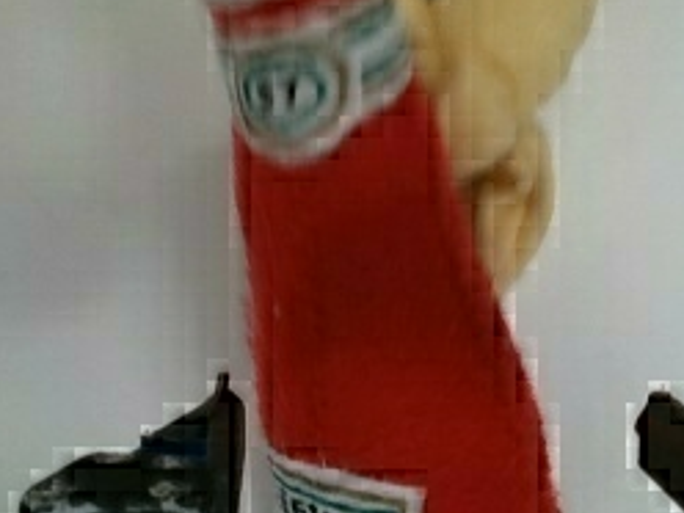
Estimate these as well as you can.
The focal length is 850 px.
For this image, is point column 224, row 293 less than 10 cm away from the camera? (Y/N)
N
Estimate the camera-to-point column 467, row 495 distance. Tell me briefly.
Close to 16.1 cm.
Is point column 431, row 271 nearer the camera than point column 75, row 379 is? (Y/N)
Y
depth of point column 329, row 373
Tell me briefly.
15.5 cm, roughly.
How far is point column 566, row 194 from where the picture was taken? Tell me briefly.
Point column 566, row 194 sits about 22.3 cm away.
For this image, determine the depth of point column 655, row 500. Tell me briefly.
That's 21.4 cm.
